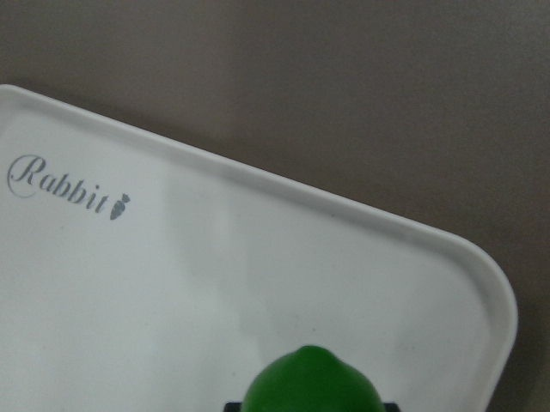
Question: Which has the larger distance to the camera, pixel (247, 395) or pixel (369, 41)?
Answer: pixel (369, 41)

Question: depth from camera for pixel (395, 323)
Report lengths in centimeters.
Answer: 17.8 cm

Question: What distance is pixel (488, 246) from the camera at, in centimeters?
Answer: 16.9 cm

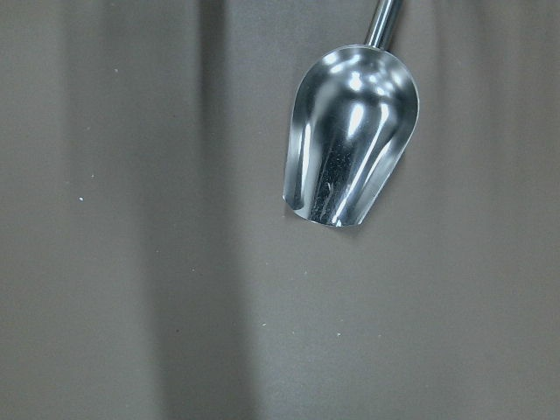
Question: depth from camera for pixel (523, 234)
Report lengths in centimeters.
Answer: 35.9 cm

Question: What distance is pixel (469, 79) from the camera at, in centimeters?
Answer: 35.2 cm

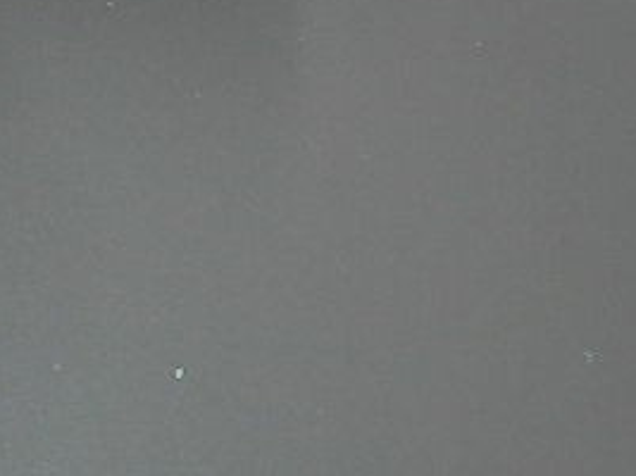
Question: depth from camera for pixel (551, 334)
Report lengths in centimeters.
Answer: 33.1 cm

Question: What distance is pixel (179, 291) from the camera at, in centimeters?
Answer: 33.8 cm

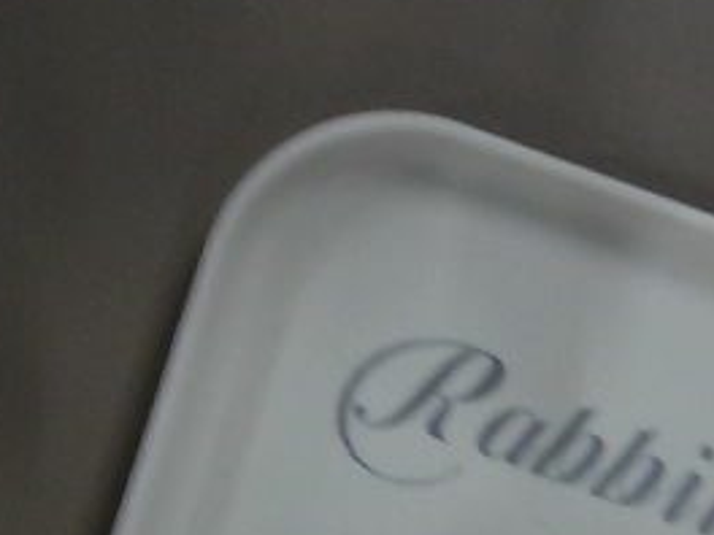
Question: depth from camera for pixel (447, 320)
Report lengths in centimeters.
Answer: 22.5 cm

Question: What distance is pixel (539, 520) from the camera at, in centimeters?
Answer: 22.5 cm

